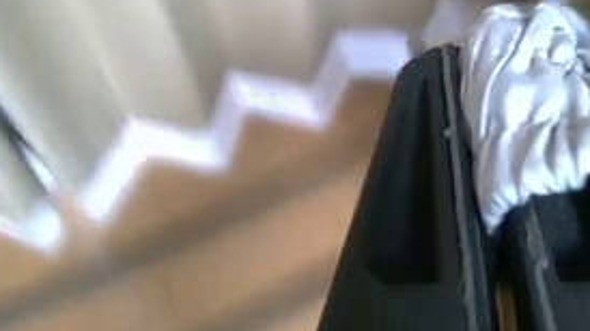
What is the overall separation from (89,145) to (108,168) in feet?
0.19

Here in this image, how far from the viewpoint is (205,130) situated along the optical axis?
1141mm

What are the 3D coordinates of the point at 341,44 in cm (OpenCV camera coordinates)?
(8.2, -20.2, 116.3)

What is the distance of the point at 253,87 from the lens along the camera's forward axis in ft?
3.80

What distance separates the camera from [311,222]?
1064mm

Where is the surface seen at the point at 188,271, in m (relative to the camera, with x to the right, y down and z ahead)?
(-0.139, 0.146, 1.045)

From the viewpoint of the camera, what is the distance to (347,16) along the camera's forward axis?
3.716ft

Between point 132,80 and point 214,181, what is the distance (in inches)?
7.67

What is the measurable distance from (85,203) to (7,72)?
0.28m

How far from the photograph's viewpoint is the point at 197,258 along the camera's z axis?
1055 millimetres

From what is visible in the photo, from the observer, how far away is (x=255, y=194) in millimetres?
1097

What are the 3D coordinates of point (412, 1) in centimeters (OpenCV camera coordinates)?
(19.2, -26.6, 110.7)

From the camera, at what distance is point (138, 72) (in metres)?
1.02

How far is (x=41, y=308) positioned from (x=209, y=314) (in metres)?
0.22

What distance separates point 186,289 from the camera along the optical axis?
3.386 feet

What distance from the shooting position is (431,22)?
1.16 meters
